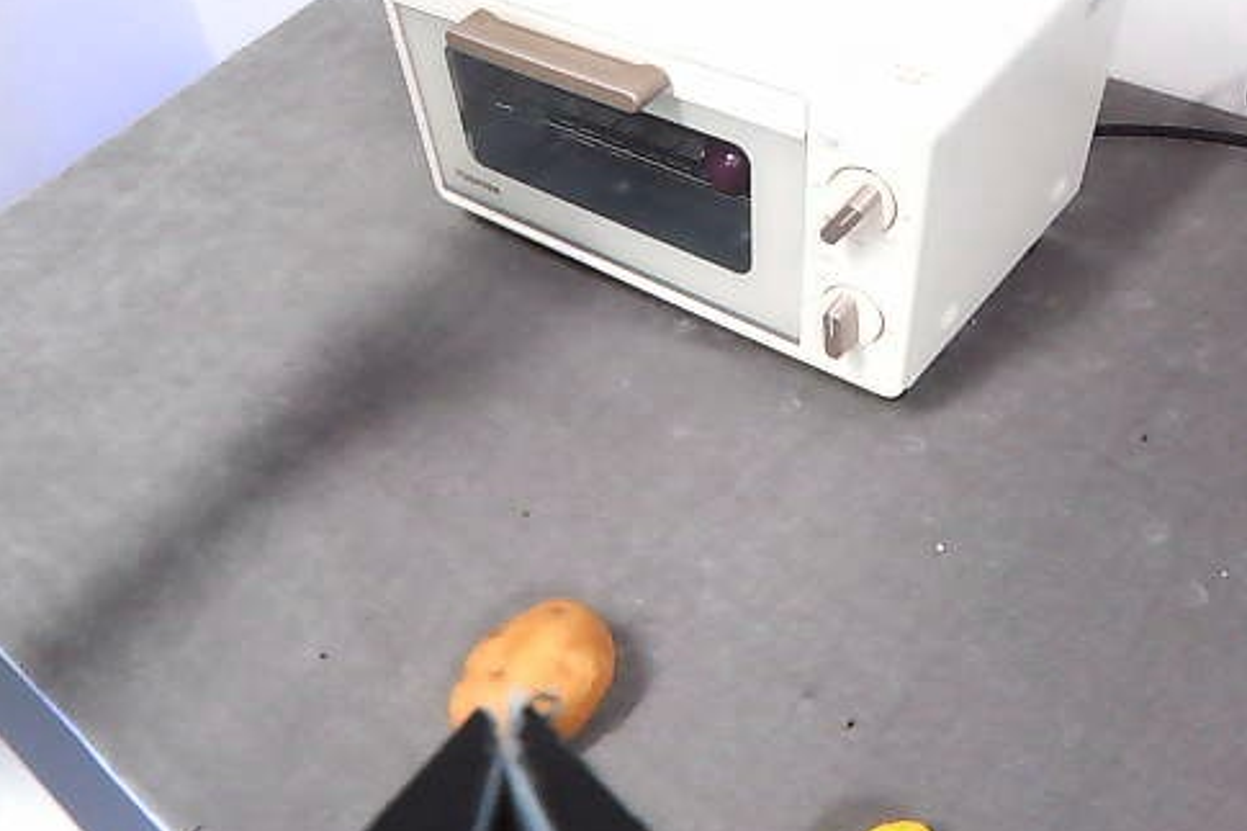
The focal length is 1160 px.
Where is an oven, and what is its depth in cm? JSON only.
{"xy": [798, 6], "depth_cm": 56.9}
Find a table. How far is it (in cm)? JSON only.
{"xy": [183, 364], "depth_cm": 79.0}
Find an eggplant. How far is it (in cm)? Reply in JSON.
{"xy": [726, 165], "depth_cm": 60.1}
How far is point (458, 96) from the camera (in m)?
0.726
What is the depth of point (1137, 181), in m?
0.744
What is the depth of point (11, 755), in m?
0.629
